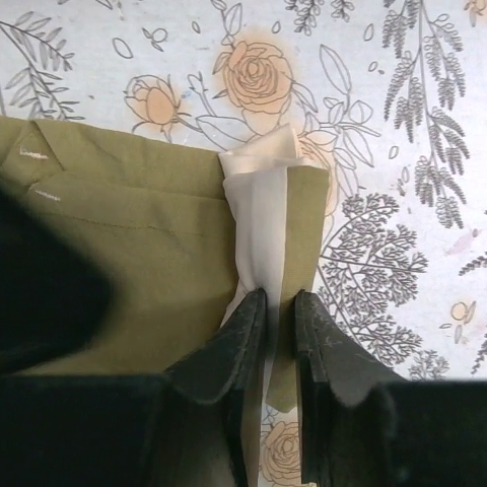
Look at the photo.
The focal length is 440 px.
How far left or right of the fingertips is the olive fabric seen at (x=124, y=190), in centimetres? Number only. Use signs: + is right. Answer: -5.7
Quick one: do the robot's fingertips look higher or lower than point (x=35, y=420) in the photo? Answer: higher
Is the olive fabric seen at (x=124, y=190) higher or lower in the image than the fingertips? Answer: higher
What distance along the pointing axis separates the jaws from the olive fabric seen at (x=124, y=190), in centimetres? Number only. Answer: 3.2
